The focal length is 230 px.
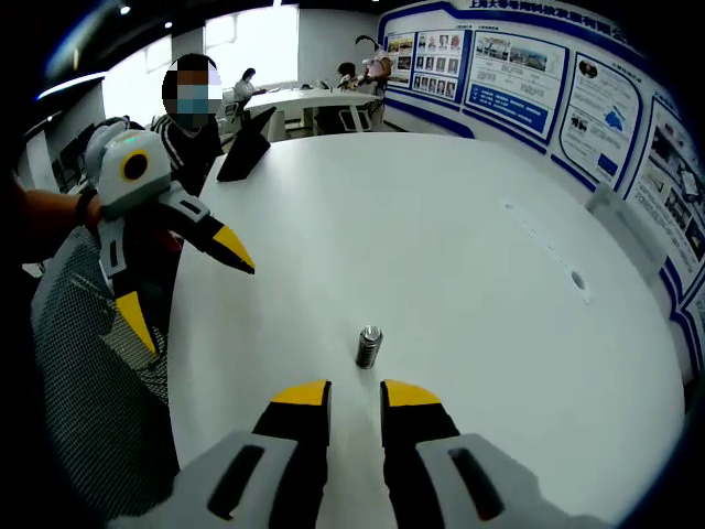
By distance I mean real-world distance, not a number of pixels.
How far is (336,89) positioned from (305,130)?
47.78 inches

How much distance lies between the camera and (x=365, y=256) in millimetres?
272

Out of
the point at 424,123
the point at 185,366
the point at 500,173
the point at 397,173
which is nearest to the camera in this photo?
the point at 185,366

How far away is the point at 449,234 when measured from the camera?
0.311 meters

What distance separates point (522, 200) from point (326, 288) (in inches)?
19.72

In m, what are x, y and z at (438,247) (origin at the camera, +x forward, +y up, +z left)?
(0.290, 0.032, -0.108)

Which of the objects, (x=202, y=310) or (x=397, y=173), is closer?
(x=202, y=310)

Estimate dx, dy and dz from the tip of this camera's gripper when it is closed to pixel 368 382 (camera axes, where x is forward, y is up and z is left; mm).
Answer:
(50, -29, -6)

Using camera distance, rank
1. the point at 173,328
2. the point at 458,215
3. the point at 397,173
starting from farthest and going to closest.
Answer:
the point at 397,173 > the point at 458,215 > the point at 173,328

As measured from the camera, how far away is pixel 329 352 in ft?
0.632

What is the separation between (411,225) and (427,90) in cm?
327.9

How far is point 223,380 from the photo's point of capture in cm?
16.3

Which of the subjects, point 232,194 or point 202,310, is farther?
point 232,194

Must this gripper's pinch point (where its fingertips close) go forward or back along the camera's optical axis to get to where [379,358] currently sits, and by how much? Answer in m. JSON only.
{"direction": "forward", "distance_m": 0.065}

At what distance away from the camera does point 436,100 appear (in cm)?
231.8

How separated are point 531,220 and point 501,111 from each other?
2201mm

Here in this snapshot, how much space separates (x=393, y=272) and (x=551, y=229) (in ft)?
1.312

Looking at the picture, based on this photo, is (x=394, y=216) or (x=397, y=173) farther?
(x=397, y=173)

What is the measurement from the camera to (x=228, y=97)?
99.43 inches

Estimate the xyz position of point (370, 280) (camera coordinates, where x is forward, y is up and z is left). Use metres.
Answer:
(0.248, -0.009, -0.015)

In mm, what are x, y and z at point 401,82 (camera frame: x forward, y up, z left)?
(2738, 3007, -714)

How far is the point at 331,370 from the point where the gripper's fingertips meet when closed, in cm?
6.4

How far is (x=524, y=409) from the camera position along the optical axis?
150 mm

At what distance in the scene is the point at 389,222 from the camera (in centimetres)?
31.9

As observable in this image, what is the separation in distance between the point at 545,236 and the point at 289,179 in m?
0.510

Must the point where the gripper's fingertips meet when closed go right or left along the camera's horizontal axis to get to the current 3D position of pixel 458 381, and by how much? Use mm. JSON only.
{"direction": "right", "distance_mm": 87}

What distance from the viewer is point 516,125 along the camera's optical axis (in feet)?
4.897
